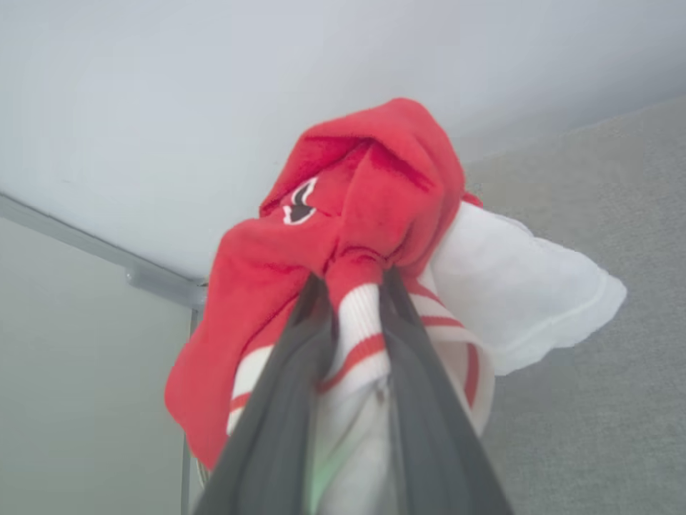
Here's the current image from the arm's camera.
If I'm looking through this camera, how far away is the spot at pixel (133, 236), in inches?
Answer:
27.4
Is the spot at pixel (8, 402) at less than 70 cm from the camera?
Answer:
yes
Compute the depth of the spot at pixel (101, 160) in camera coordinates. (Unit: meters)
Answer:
0.522
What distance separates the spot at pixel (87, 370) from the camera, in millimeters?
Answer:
569
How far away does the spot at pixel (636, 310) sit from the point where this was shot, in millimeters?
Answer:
221
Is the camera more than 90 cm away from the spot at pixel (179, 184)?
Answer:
no
